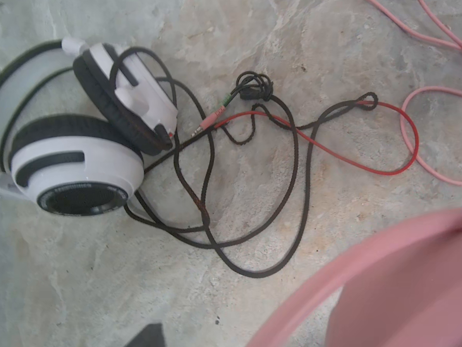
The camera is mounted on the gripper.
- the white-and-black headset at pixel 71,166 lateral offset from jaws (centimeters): 14.4 left
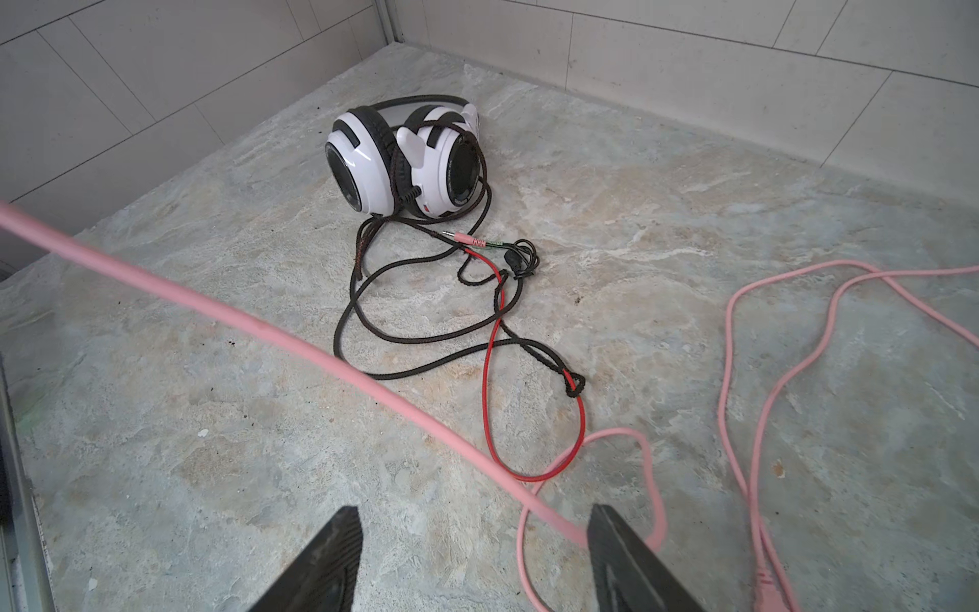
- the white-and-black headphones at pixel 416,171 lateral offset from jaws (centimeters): 4.8 left
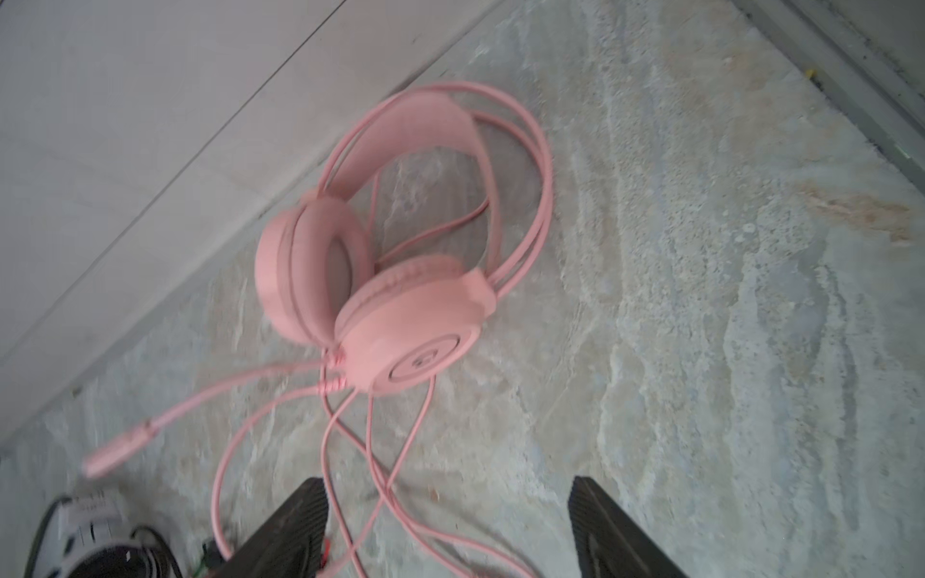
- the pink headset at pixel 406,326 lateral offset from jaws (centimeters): 2.0 left
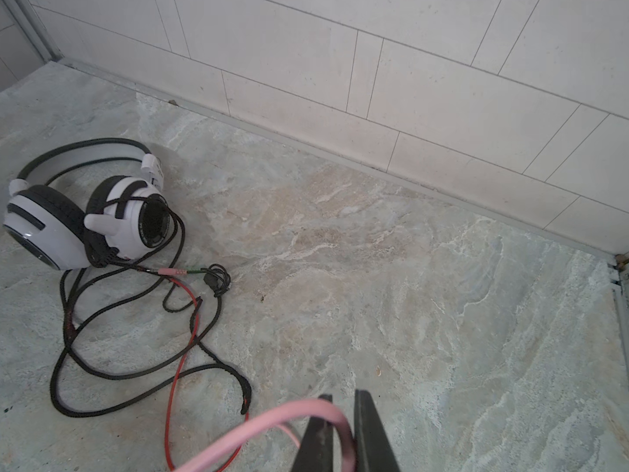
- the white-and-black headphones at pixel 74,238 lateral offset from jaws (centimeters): 29.9 left
